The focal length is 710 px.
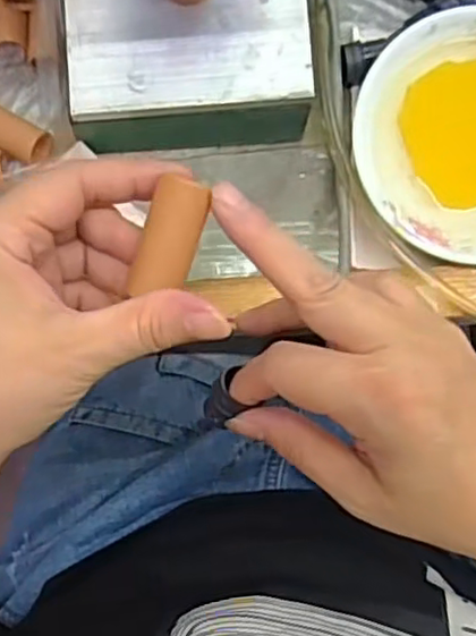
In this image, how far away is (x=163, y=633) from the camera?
0.29 m

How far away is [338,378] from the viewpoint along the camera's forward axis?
0.24 metres

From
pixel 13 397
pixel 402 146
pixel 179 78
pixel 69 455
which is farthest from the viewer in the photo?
pixel 69 455

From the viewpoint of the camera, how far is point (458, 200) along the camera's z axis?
395mm

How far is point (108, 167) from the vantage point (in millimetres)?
251

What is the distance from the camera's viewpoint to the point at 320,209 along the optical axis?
408 mm

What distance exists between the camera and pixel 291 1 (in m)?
0.37

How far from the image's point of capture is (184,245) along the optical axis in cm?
25.4

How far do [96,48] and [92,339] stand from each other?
191 mm

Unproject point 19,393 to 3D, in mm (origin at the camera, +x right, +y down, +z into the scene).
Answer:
(-74, 26, 236)

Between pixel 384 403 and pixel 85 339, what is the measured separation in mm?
102

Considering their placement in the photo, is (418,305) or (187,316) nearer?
(187,316)

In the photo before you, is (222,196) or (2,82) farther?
(2,82)

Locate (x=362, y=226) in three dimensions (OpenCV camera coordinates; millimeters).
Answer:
(66, -48, 396)

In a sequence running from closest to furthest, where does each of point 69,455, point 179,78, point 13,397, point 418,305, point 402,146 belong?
1. point 13,397
2. point 418,305
3. point 179,78
4. point 402,146
5. point 69,455

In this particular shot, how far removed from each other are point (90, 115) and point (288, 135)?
113 millimetres

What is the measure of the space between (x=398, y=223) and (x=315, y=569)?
18.2 centimetres

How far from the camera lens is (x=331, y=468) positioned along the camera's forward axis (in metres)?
0.26

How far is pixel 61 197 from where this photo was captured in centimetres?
24.5

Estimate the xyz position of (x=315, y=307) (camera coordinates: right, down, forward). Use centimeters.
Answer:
(2.6, -0.3, 25.1)

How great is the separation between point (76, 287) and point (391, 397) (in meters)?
0.13

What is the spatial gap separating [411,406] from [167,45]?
227 mm

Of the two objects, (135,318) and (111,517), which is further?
(111,517)
